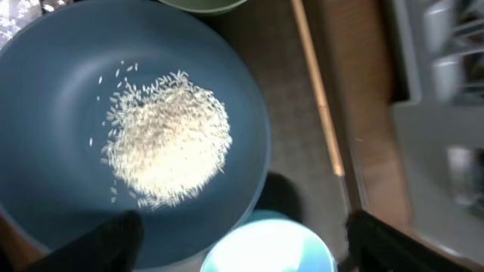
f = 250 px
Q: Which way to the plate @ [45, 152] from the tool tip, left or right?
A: left
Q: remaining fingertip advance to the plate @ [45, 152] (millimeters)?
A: 110
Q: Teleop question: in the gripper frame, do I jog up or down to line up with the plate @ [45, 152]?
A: down
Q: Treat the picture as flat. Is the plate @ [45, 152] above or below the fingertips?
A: above
